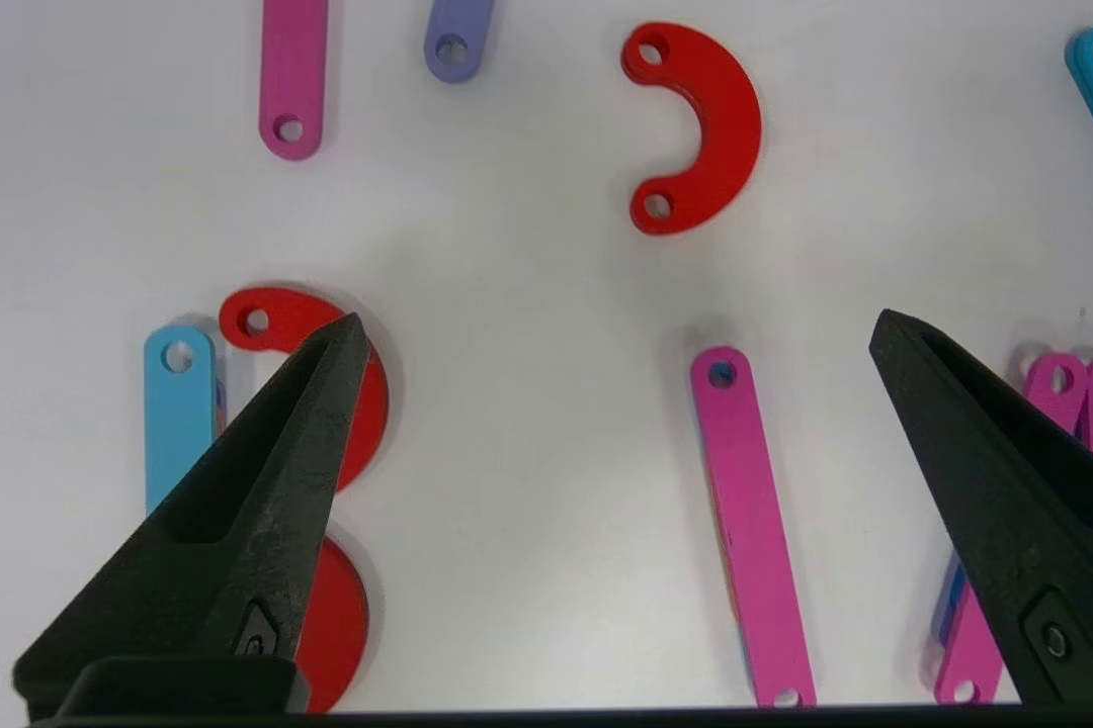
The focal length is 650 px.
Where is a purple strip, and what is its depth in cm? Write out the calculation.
Position in the image: (458, 36)
Endpoints: (426, 32), (485, 45)
Size in the image = √((485 − 426)² + (45 − 32)²) = 60 px
Real size ≈ 1.9 cm
Depth = focal length × real size ÷ size in the image = 650 × 1.9 ÷ 60 = 20.6 cm
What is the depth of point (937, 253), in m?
0.23
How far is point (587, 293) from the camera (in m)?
0.22
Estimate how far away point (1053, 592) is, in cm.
7.5
